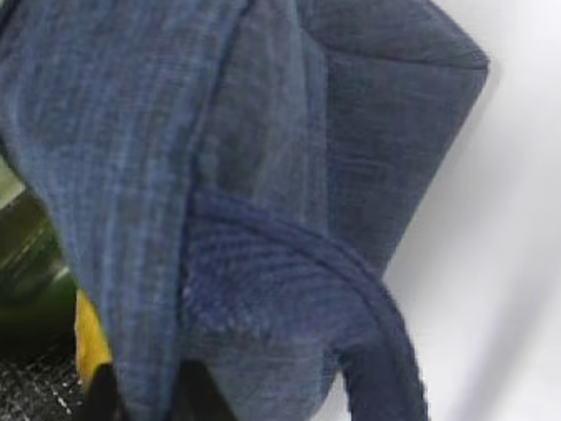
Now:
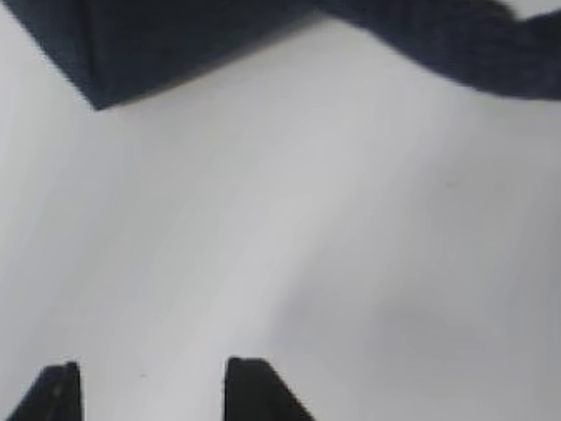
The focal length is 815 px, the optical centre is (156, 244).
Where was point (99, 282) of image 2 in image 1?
out of view
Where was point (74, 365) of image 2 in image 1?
on the gripper
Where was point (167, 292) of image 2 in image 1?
out of view
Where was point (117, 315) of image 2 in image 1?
out of view
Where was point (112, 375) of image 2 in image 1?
out of view
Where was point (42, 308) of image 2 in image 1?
out of view
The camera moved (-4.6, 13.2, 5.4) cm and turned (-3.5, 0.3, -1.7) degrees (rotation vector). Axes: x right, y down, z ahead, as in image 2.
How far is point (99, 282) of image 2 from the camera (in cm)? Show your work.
Match in image 1: out of view, so can't triangulate
Depth by eye: about 24.6 cm
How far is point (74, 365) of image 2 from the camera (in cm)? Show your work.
Match in image 1: it moves with the camera, so can't triangulate
Depth by eye: about 11.3 cm
